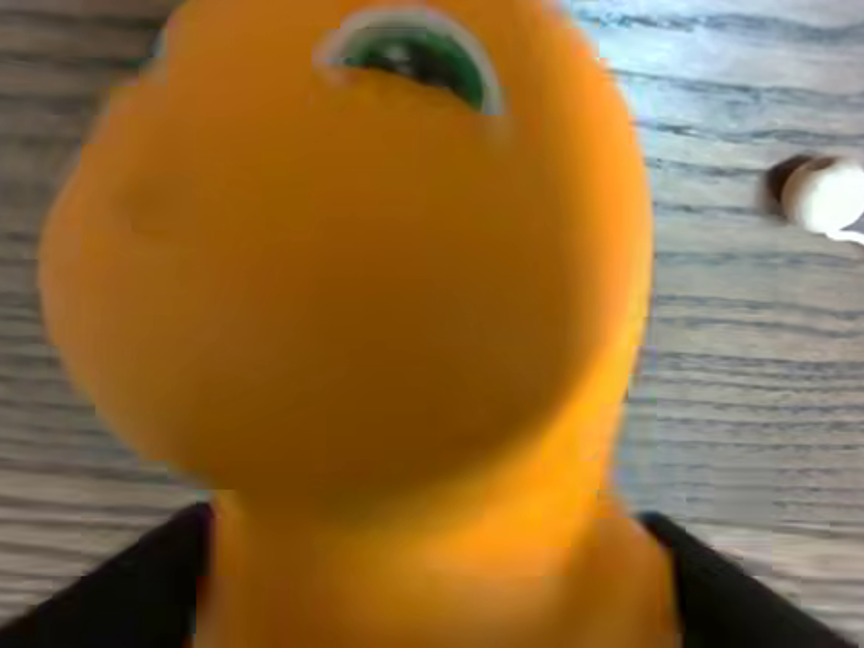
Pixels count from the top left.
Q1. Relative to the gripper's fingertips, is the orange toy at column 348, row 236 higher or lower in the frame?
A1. Higher.

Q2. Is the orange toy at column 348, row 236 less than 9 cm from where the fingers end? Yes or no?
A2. Yes.

